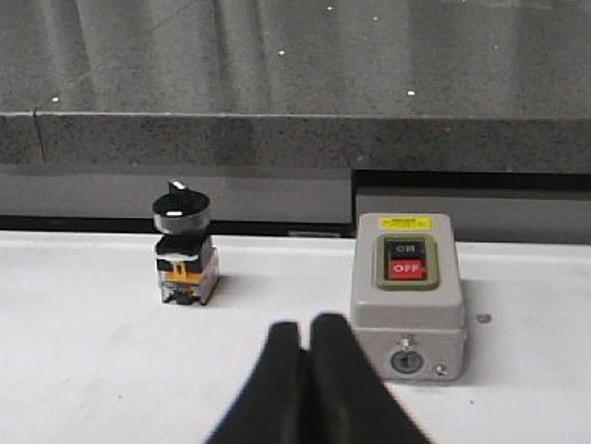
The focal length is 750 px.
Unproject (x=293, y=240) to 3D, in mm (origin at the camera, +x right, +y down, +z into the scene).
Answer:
(-2, 13, 545)

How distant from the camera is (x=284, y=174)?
1.743ft

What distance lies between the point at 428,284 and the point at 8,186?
34.2cm

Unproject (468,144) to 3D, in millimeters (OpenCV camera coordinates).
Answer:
(113, -51, 489)

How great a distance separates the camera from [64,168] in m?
0.552

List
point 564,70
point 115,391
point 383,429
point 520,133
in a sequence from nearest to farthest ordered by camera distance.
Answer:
point 383,429
point 115,391
point 520,133
point 564,70

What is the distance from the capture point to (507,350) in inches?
16.69

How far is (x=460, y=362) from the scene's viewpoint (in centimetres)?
39.2

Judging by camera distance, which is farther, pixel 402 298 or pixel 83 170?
pixel 83 170

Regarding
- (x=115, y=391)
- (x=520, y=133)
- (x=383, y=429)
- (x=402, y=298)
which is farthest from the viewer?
(x=520, y=133)

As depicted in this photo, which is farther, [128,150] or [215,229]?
[215,229]

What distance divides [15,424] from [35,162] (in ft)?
0.699

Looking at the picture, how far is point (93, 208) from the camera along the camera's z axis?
1.870 feet

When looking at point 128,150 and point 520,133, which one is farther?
point 128,150

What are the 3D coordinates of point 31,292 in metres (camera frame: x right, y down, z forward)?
(-0.173, 0.045, 0.500)

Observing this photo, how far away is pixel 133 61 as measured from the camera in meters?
0.645

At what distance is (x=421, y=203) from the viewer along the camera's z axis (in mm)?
529

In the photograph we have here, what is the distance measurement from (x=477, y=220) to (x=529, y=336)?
0.115 m

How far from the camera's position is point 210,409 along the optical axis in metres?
0.395

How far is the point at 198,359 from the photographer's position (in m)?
0.430

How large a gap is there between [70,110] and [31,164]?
0.051 m

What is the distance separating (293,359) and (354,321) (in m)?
0.294

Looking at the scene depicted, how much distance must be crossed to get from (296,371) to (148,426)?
12.24 inches
